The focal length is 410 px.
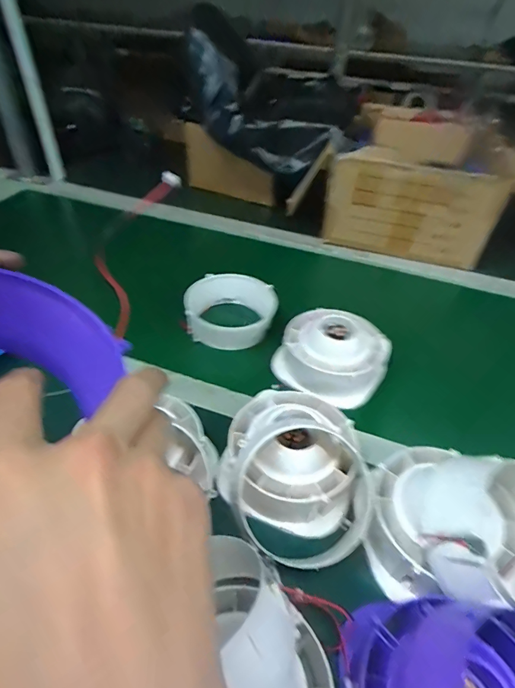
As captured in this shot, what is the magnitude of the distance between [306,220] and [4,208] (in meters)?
0.633

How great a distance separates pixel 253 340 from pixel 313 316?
0.312 ft

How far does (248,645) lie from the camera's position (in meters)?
0.240

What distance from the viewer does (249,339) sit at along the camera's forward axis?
58.7cm

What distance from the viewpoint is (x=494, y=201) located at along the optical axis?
0.668 metres

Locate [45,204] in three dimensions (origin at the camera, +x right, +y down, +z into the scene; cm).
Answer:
(-46.2, -30.4, 88.8)

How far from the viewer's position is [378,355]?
545 millimetres

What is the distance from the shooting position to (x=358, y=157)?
69.8 cm

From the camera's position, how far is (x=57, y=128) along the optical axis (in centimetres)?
100.7

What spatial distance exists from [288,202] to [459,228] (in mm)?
326

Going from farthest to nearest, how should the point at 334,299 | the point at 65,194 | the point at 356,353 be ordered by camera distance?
the point at 65,194 → the point at 334,299 → the point at 356,353

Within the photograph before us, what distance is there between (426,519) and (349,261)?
0.558 meters

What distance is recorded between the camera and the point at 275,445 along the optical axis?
1.300 ft

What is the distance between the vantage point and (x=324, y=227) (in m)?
0.810

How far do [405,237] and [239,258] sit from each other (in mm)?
314

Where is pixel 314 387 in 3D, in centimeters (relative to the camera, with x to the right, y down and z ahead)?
(7.7, 5.9, 55.0)

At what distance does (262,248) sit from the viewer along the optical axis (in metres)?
0.781

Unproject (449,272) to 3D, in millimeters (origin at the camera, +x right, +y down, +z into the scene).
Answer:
(355, -132, 752)

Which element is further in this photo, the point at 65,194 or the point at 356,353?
the point at 65,194

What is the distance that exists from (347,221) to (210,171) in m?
0.392

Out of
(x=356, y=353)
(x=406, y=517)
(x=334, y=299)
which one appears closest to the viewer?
(x=406, y=517)

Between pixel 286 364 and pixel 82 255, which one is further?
pixel 82 255

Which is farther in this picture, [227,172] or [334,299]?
[227,172]
